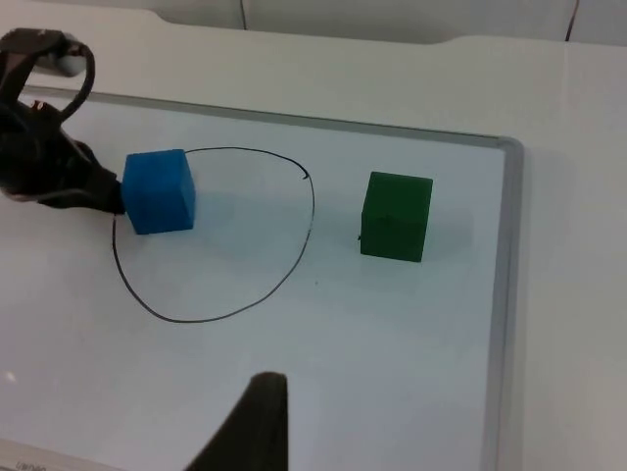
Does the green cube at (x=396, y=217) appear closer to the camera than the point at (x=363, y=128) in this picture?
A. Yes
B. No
A
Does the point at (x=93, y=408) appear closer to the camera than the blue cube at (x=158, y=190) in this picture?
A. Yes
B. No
A
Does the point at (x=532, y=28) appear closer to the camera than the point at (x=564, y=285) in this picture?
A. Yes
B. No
B
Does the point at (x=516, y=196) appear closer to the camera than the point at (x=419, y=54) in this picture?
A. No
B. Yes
B
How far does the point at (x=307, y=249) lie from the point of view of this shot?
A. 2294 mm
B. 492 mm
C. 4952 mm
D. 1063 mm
B
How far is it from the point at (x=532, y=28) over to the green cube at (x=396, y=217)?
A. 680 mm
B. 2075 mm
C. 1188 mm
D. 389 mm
D
